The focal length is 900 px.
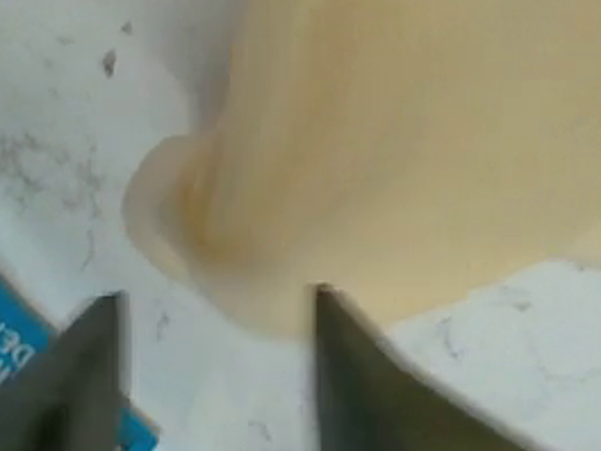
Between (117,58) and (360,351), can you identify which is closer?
(360,351)

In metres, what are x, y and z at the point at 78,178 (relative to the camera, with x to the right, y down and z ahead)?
(-0.082, -0.017, 0.322)

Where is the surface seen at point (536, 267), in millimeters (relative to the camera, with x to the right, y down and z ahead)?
(74, 13, 291)

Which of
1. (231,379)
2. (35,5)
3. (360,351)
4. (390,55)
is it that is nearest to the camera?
(360,351)

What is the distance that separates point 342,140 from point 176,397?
14.4 centimetres

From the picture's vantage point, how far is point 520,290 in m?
0.30

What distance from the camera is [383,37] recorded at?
26.1 cm

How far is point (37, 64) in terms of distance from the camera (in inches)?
11.89

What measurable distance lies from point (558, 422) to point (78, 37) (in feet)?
0.69

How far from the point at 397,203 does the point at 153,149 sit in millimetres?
86

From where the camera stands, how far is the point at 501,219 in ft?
0.92

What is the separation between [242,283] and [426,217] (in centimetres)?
7.1

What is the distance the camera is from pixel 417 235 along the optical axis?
0.952 feet

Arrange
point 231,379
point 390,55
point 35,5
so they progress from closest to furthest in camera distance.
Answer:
point 390,55 < point 35,5 < point 231,379

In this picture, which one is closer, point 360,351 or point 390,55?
point 360,351

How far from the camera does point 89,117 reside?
307mm

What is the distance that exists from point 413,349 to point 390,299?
192 millimetres

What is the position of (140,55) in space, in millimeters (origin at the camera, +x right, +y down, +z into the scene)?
(-53, -56, 290)

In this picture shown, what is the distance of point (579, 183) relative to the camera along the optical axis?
0.881 feet

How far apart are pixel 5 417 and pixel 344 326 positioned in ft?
0.20

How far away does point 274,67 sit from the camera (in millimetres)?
269

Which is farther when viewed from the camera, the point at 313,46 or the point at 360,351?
the point at 313,46

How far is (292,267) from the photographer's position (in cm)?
30.7
